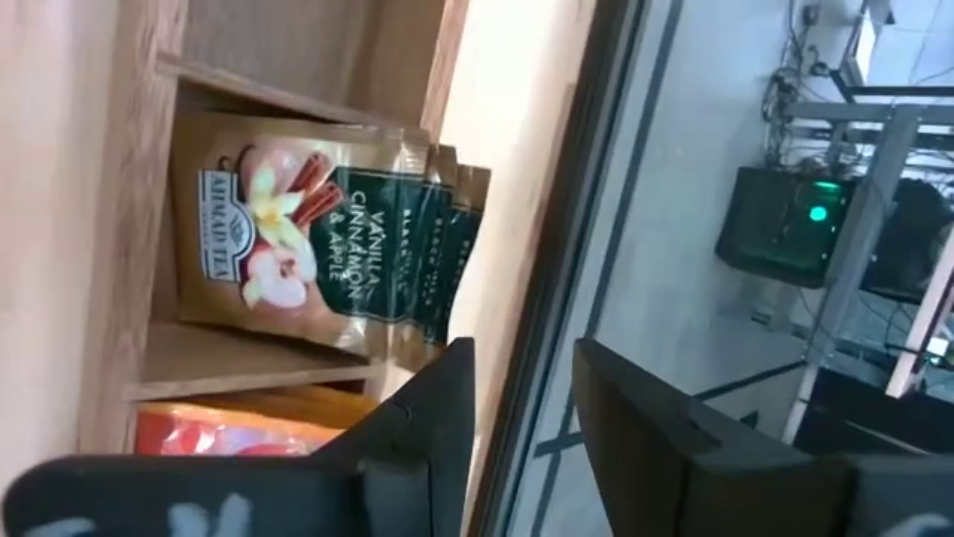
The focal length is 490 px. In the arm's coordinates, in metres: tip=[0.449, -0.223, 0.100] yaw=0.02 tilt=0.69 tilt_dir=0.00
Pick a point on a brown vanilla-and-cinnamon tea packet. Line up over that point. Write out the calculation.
Brown vanilla-and-cinnamon tea packet: pixel (300, 191)
Spot straight below the gripper: (424, 296)
Offset right in the picture ≈ -0.025 m
Offset up in the picture ≈ 0.031 m
Picture right, in the arm's axes = (cos(yaw), sin(yaw)) = (cos(0.02), sin(0.02)) = (1.000, 0.020)
Picture up, in the arm's axes = (-sin(yaw), cos(yaw)) = (-0.020, 1.000)
Move = offset right × picture right + offset up × picture up = -0.025 × (1.000, 0.020) + 0.031 × (-0.020, 1.000) = (-0.026, 0.030) m
Goal = tip + move = (0.449, -0.223) + (-0.026, 0.030) = (0.423, -0.193) m
Distance to move = √((-0.026)² + 0.030²) = 0.040 m
Lined up to begin with (within 0.02 m)? 0.040 ≥ 0.02, so no
